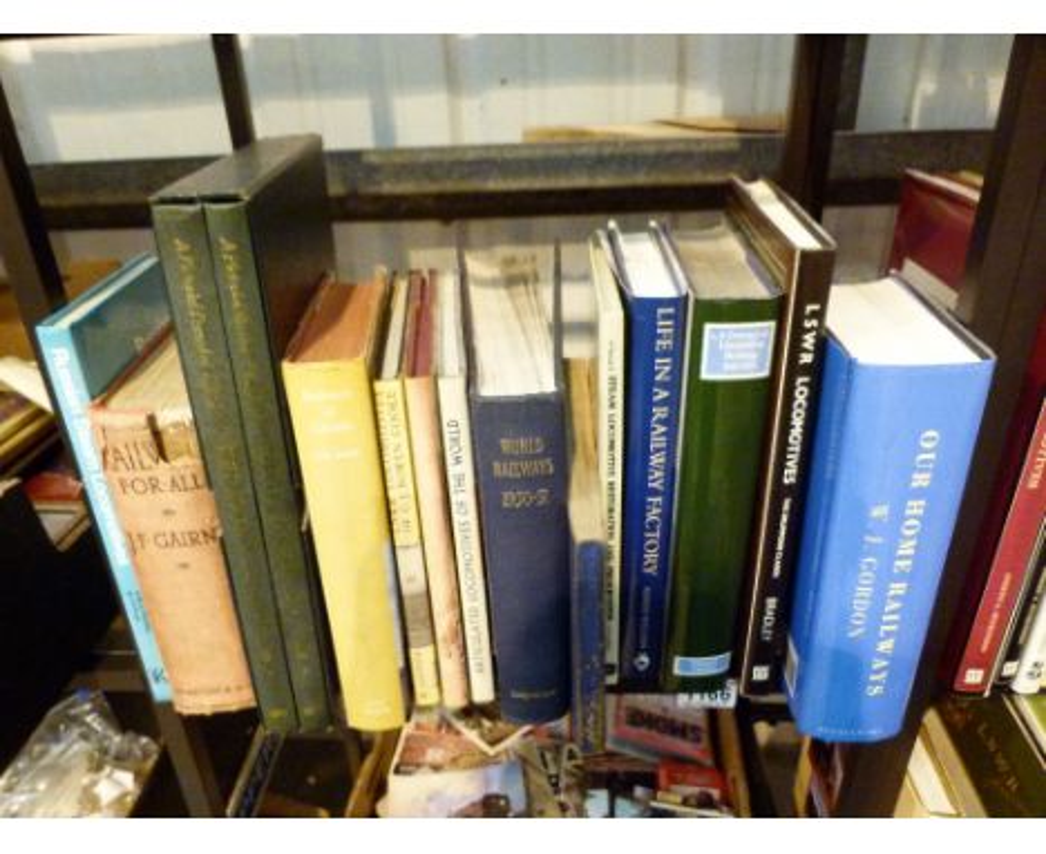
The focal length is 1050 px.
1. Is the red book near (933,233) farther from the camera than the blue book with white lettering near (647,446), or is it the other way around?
the red book
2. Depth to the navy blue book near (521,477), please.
approximately 55.7 centimeters
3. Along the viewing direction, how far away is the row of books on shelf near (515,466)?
approximately 55.4 centimeters
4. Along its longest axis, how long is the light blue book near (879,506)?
approximately 23.8 centimeters
